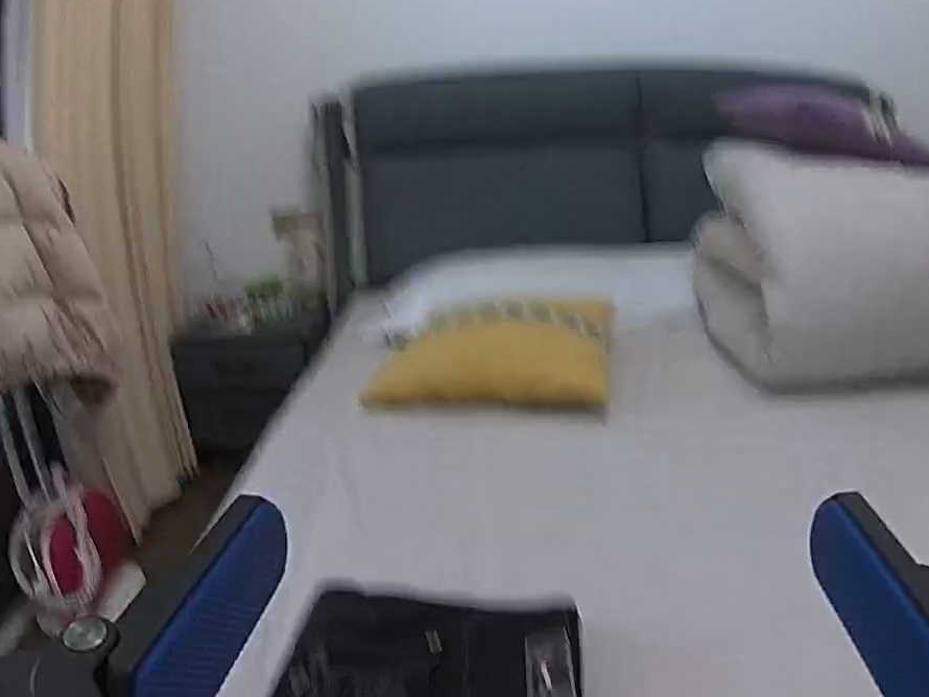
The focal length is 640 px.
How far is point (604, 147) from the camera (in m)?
1.994
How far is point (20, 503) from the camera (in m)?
1.120
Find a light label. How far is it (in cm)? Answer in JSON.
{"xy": [549, 668], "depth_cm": 44.7}
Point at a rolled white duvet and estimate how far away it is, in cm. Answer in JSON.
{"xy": [857, 286], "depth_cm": 96.8}
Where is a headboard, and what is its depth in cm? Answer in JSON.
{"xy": [502, 171], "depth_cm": 195.0}
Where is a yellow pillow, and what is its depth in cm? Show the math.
Location: (492, 365)
Endpoints: (390, 351), (609, 354)
Size in the image = √((609 - 390)² + (354 - 351)²) = 219 px
Physical size ≈ 39.5 cm
Depth = focal length × physical size / size in the image = 640 × 39.5 / 219 = 115.4 cm
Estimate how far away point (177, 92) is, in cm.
184.1
